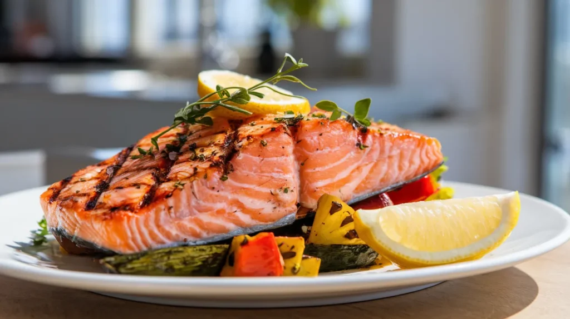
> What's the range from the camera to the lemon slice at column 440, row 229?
0.39m.
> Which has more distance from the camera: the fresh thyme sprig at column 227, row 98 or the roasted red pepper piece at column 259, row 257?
The fresh thyme sprig.
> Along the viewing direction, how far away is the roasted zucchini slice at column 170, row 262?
0.36m.
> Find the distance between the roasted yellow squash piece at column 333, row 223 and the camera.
0.41m.
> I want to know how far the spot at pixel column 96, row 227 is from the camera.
0.39m.
